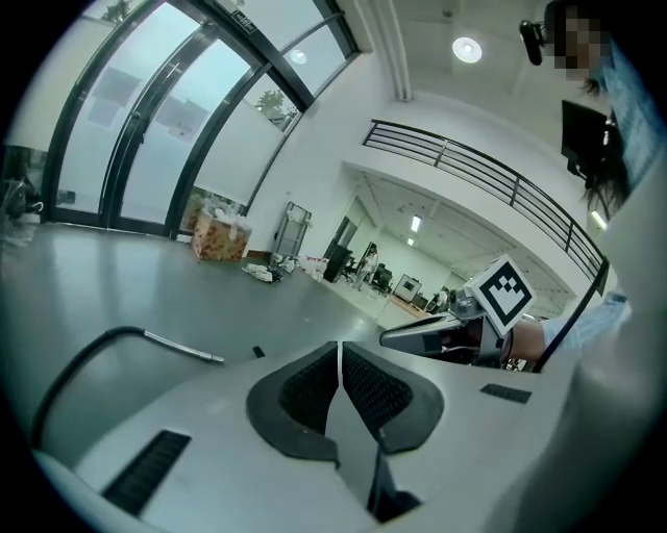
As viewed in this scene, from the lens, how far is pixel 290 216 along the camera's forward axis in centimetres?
247.9

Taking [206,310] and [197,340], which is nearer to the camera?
[197,340]

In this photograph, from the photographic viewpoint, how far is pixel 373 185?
3.95 m

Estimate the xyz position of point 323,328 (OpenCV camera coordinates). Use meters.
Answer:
(-0.164, 0.686, 1.701)

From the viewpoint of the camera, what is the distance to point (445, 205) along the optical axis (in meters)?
2.70

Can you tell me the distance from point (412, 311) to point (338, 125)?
141.03 inches

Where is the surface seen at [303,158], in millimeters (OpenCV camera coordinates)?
(-549, -1731, 2208)

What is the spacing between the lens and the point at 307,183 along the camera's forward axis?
2.58 m

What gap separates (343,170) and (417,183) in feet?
5.22

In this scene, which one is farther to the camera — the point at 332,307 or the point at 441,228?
the point at 441,228

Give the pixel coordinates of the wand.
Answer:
(182,348)

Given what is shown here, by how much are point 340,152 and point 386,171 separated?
3.228 ft

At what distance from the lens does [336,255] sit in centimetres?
441.4

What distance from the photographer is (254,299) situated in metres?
1.51

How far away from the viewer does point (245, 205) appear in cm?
214.1

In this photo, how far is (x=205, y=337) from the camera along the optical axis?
2.617 feet

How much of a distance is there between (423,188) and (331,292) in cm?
248.1
